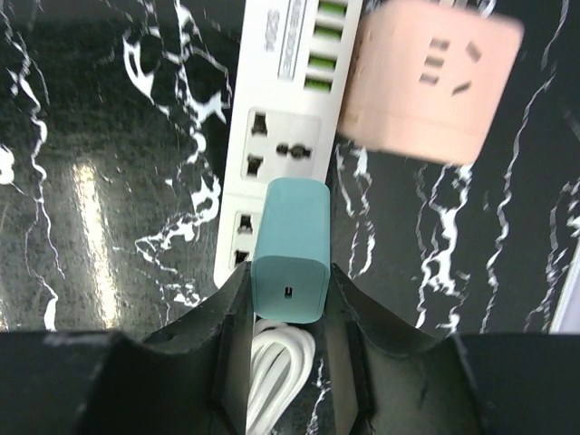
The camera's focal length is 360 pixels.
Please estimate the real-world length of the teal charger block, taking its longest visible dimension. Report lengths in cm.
approx. 5.6 cm
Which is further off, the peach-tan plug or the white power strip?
the white power strip
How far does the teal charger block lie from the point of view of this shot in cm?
approx. 12.2 cm
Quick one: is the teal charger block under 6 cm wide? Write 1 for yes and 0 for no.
1
